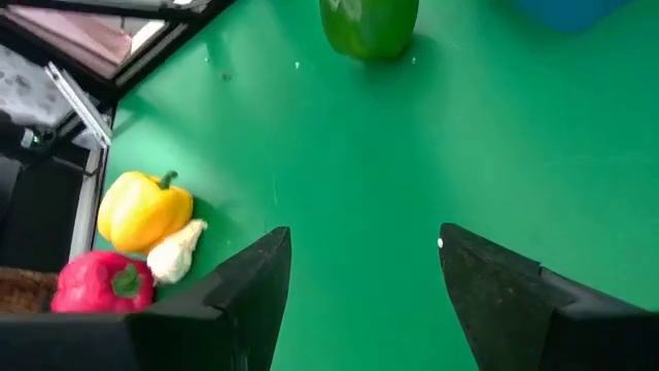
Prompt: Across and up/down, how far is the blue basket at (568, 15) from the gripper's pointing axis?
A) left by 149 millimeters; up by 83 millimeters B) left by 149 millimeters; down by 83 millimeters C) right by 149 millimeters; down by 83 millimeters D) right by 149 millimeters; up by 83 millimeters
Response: D

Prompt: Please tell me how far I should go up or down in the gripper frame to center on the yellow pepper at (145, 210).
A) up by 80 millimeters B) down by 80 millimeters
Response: B

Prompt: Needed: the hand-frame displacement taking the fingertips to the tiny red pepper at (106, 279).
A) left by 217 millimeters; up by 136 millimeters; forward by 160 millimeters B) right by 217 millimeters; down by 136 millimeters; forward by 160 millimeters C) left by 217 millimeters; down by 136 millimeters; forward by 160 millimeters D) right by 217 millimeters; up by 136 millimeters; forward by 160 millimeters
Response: C

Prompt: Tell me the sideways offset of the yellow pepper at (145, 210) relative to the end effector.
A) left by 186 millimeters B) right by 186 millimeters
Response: A

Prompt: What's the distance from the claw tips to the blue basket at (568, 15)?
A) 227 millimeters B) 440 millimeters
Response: A

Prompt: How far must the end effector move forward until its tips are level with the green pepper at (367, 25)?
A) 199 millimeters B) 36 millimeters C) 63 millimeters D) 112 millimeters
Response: A

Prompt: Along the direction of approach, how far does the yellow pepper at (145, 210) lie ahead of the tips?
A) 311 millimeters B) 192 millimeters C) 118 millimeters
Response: B

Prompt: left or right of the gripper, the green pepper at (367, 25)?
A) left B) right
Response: B

